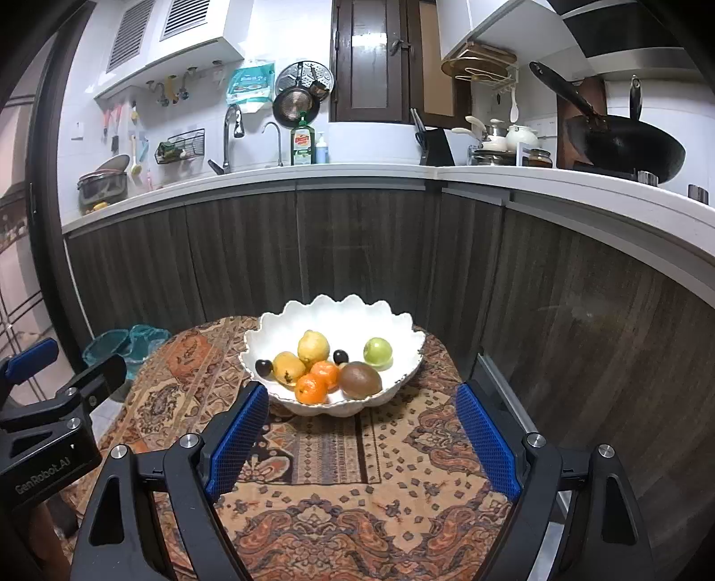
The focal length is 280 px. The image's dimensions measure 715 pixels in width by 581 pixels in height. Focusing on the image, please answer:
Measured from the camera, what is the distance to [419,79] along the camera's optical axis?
1078 mm

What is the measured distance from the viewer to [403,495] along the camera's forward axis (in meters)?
0.246

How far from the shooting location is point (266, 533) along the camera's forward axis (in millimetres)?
199

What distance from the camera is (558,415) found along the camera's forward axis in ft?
1.014

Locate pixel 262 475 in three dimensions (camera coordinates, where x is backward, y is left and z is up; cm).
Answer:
(-26.8, 11.8, -19.9)

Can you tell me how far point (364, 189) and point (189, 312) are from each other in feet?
2.572

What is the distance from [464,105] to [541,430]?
1.576 metres

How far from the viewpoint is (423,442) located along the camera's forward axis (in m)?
0.315

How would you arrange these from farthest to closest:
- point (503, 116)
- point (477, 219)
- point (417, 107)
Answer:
point (417, 107) > point (503, 116) > point (477, 219)

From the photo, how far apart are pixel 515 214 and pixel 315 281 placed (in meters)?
0.653

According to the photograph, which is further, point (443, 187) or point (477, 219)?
point (443, 187)

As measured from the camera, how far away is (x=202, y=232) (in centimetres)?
79.3

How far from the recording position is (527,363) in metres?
0.404

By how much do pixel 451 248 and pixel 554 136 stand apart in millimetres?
760

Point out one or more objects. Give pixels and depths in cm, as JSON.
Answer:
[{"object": "green apple", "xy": [378, 352], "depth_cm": 42.5}, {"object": "lemon", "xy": [313, 347], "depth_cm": 41.9}, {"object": "white scalloped bowl", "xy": [335, 313], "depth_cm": 53.7}, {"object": "kiwi", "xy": [360, 380], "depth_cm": 35.8}, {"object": "mango", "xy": [288, 368], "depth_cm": 39.0}]

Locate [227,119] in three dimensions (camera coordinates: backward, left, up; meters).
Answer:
(-0.962, 0.631, 0.884)

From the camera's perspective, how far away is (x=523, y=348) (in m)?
0.419

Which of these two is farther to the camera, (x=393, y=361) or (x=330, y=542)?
(x=393, y=361)
